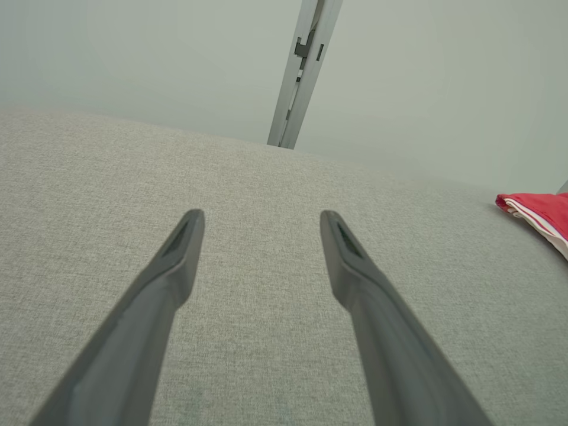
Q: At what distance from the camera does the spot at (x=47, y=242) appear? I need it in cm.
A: 19.1 cm
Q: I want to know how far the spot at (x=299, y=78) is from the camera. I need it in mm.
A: 677 mm
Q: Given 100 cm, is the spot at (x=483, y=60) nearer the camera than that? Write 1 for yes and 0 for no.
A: 1
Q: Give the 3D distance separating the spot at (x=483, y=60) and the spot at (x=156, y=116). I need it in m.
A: 0.801 m
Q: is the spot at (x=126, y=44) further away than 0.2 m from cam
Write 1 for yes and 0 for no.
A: 1
